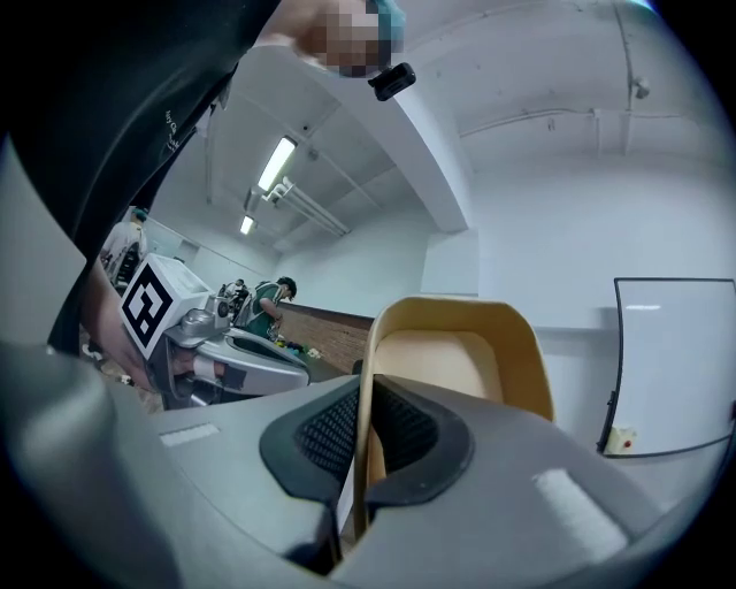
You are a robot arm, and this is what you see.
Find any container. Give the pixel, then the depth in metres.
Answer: column 454, row 357, 0.14 m
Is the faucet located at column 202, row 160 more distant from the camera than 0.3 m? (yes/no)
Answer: I don't see the faucet anywhere in the frame.
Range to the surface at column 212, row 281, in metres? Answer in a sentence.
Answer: The distance from the camera to the surface at column 212, row 281 comes out to 4.20 m.
